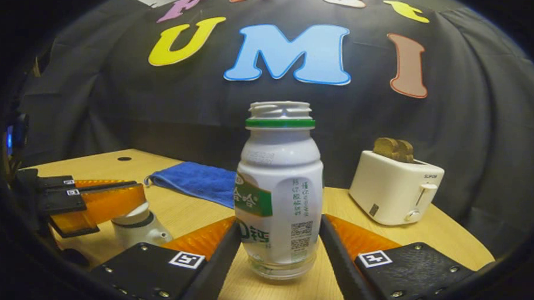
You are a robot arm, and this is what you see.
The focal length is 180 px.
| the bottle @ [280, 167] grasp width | 2.2 inches |
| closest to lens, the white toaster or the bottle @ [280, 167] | The bottle |
